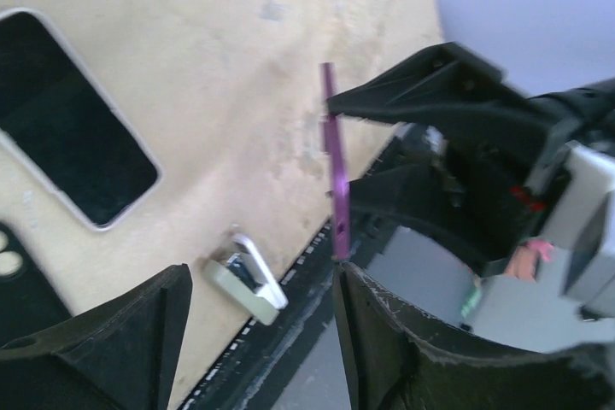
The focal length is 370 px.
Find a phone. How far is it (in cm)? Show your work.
Position in the image: (6, 66)
Edges: (10, 150), (88, 72)
Span in pixels = sqrt((88 - 10)^2 + (150 - 72)^2) = 110 px
Actual span: about 7.5 cm
Distance from the camera = focal length * actual span / span in pixels = 370 * 7.5 / 110 = 25.2 cm
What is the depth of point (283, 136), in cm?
41.4
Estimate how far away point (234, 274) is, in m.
0.363
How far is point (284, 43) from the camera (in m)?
0.399
